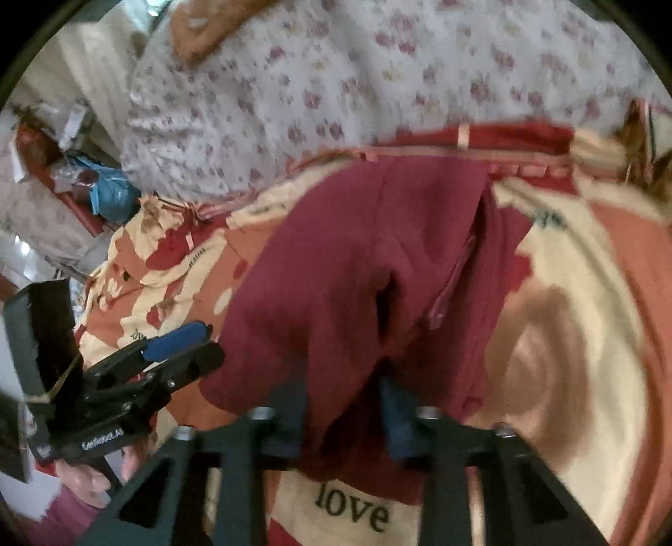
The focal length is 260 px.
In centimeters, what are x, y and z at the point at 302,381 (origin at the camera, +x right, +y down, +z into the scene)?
(-1.4, 3.2, 9.6)

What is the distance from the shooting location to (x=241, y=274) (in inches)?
12.24

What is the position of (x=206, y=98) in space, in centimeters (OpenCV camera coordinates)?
(-25.5, -38.3, 33.9)

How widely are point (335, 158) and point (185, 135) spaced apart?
396 millimetres

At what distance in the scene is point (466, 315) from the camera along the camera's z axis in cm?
10.8

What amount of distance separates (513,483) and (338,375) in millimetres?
72

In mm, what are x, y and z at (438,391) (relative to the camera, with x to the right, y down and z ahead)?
(42, 40, 99)

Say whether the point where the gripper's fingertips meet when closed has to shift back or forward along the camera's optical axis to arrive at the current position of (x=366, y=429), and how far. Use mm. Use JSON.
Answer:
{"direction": "back", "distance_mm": 23}

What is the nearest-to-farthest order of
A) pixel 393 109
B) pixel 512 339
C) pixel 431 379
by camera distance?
pixel 431 379 < pixel 512 339 < pixel 393 109

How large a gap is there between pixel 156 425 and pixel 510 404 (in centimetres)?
40.1

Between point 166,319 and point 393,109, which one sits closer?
point 393,109

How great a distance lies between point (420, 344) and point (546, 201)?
18.7 cm

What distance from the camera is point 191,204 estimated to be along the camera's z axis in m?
0.474

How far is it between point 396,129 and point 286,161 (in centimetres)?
17.7

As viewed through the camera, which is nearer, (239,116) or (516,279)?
(516,279)

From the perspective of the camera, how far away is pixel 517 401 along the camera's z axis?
0.110 m

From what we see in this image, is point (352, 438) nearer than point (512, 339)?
Yes

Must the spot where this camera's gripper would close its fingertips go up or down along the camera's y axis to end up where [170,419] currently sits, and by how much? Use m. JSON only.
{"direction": "down", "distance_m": 0.117}

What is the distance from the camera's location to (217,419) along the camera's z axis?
21.1cm

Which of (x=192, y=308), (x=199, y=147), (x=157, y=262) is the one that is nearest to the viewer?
(x=192, y=308)

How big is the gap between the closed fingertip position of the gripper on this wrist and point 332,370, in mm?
35

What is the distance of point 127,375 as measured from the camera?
14.6cm

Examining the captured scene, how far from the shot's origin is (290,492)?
0.147 metres

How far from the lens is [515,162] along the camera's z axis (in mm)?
198

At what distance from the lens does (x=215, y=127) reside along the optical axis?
0.374m

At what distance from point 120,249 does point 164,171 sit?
22.9cm

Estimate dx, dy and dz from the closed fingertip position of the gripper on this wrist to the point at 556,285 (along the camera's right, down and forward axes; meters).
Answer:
(0.149, -0.045, 0.002)
